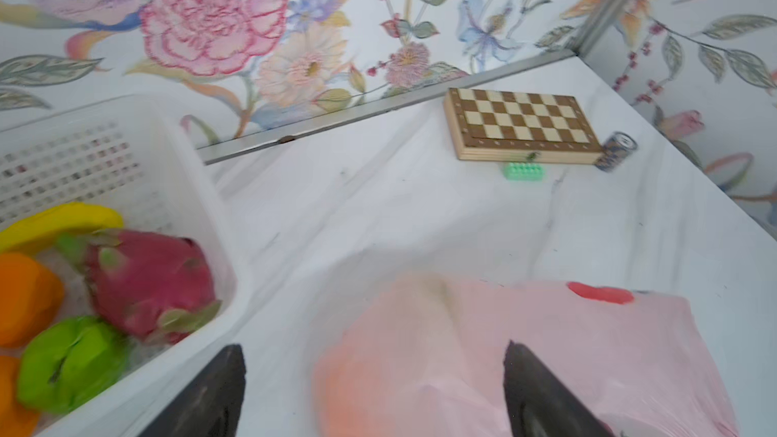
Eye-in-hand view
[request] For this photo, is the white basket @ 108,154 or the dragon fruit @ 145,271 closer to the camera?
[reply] The dragon fruit.
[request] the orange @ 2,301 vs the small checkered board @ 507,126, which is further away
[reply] The small checkered board.
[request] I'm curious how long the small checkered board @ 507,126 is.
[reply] Roughly 247 mm.
